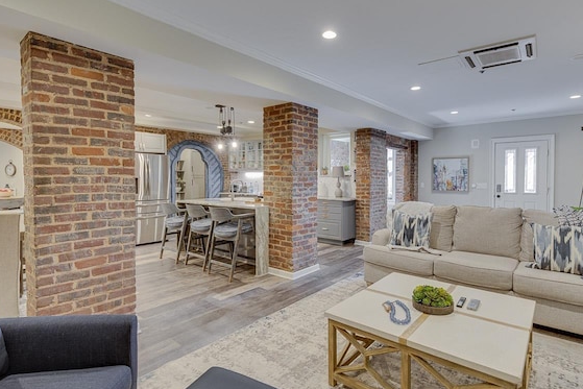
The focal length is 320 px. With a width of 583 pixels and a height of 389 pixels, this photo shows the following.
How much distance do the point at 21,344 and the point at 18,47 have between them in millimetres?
2205

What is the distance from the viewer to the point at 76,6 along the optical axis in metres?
2.20

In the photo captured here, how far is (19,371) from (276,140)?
10.9 ft

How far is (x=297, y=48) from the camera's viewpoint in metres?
3.14

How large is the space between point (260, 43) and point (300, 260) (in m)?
2.58

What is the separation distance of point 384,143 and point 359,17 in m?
4.09

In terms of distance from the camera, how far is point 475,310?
1.94 metres

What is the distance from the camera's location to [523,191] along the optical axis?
616 cm

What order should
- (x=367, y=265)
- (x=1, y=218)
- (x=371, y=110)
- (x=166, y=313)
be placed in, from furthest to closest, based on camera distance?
(x=371, y=110) → (x=367, y=265) → (x=166, y=313) → (x=1, y=218)

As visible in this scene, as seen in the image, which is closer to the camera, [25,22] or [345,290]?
[25,22]

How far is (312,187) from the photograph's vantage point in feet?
14.4

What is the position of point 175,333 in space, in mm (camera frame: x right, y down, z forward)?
(-955, 1153, 2690)

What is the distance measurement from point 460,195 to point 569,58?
402 cm

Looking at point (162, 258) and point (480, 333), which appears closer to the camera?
point (480, 333)

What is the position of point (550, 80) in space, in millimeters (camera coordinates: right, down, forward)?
(3287, -1441, 3974)

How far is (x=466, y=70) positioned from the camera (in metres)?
3.63

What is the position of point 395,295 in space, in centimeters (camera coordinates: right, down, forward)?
(75, 72, 224)

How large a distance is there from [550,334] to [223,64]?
368 cm

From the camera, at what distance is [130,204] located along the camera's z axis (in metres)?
2.74

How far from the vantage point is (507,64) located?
11.1 feet

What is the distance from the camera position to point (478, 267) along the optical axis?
288cm

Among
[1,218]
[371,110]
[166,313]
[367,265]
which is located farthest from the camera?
[371,110]
